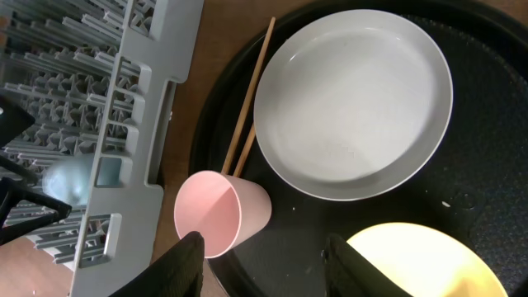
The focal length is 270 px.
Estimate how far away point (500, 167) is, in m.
0.21
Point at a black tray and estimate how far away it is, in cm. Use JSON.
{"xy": [473, 176], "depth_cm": 21.9}
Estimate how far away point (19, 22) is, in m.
0.55
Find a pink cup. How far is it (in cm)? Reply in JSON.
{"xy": [223, 206], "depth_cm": 28.5}
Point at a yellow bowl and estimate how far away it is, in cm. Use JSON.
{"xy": [430, 264], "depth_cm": 22.3}
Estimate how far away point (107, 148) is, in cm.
32.1
